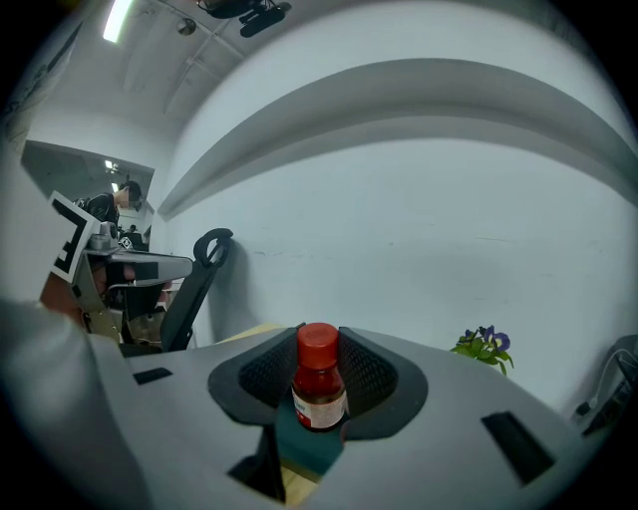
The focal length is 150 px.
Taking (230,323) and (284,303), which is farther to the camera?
(230,323)

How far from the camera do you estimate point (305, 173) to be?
1.575 feet

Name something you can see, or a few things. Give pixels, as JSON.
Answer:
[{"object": "small bottle", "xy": [319, 391]}]

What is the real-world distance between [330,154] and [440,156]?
0.32 meters

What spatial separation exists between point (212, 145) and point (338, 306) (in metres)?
0.90

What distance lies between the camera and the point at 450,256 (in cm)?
28.1

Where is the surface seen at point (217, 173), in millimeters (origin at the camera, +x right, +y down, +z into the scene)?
(-651, -516, 806)

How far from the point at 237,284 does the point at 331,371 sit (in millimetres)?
644

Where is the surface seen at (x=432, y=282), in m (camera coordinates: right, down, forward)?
(0.265, 0.068, 0.298)

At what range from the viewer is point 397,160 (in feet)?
1.13

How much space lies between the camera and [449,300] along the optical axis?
0.28m

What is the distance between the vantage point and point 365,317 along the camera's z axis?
365mm

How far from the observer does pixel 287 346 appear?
9.3cm

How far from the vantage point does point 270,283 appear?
0.52m

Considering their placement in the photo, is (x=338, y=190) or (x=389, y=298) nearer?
(x=389, y=298)

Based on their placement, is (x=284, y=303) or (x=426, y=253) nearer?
(x=426, y=253)

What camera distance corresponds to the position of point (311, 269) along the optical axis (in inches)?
17.65

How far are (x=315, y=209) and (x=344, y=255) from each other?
16.9cm
